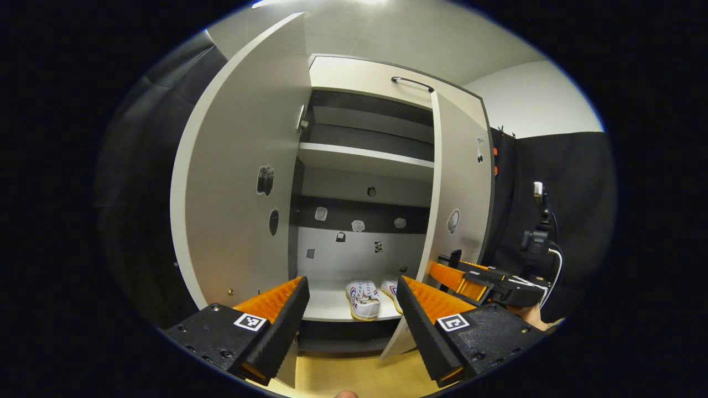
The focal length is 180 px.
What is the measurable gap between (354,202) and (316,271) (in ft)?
1.03

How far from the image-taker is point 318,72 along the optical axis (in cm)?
29.3

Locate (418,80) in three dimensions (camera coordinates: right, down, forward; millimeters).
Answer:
(164, -349, 329)

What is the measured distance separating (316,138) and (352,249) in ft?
1.50

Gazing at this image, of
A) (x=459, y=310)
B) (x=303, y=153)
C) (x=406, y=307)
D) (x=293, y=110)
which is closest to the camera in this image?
(x=459, y=310)

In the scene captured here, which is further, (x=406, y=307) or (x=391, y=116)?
(x=391, y=116)

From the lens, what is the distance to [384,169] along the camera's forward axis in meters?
0.48

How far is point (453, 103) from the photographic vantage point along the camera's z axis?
0.34 metres

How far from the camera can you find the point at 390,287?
18.24 inches

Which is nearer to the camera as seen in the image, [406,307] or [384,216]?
[406,307]

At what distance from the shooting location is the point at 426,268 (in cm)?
26.0

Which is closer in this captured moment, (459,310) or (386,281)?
(459,310)

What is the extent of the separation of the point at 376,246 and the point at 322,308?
12.30 inches

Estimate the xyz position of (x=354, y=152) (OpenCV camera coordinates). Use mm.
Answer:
(0, -111, 344)

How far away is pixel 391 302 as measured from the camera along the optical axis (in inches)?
16.61

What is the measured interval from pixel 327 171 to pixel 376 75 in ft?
1.23

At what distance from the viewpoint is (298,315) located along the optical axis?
10.1cm

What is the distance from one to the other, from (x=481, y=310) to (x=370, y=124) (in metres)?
0.57

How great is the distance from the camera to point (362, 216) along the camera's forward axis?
600 mm

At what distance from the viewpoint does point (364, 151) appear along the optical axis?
34.8 cm

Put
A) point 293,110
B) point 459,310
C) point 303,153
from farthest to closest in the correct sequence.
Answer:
point 303,153 > point 293,110 > point 459,310

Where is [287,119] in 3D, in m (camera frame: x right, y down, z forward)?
(-0.102, -0.141, 0.230)

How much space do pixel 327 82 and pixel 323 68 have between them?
0.193ft
